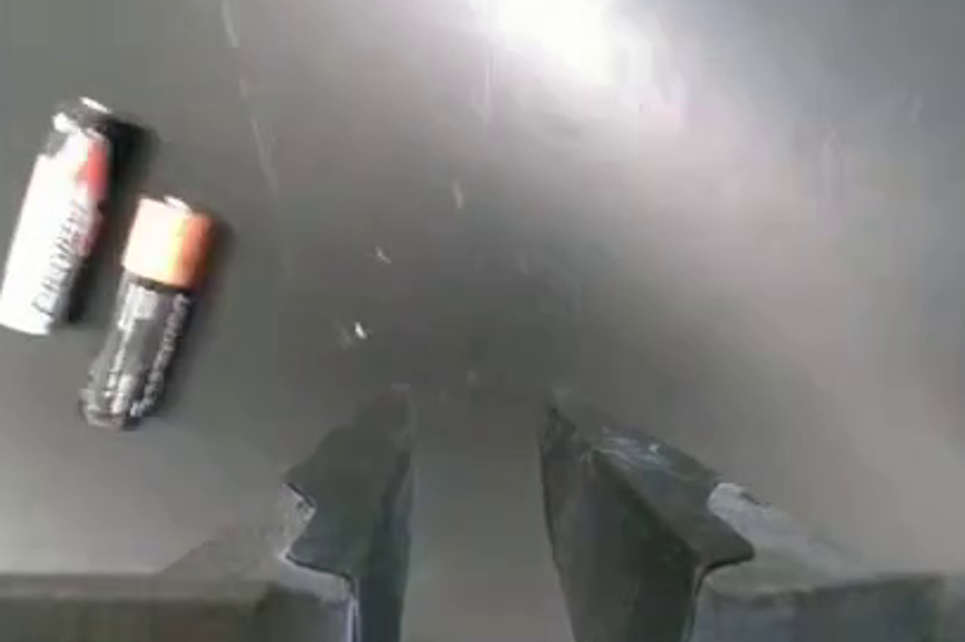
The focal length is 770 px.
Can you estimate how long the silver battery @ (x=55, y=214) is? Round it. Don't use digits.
Five centimetres.
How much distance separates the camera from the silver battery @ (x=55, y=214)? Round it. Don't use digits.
Sixteen centimetres.
